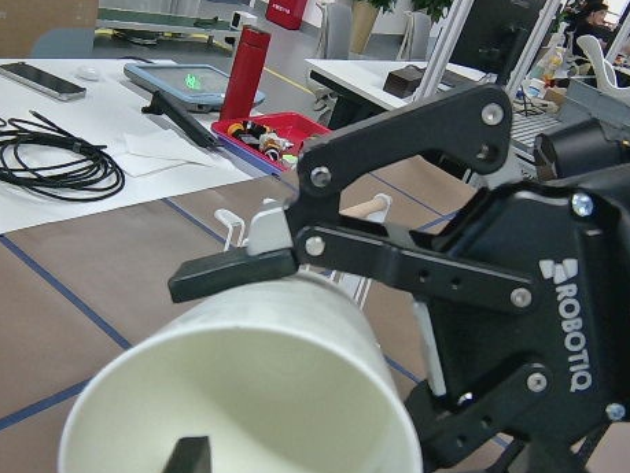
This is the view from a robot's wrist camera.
The depth of the spot at pixel (246,73) is 135.3 centimeters.
The spot at pixel (342,300) sits 18.4 centimeters from the camera.
From the viewpoint of this photo, the spot at pixel (535,279) is 17.3 centimeters away.
Relative to the camera, the spot at pixel (593,158) sits at a depth of 23.6 centimeters.
The spot at pixel (137,429) has a depth from the camera of 20.2 centimeters.
Straight-line distance, the spot at pixel (117,396) to the spot at pixel (246,73): 122.6 centimeters.
Of the spot at pixel (153,162) and the spot at pixel (117,396), nearest the camera position is the spot at pixel (117,396).
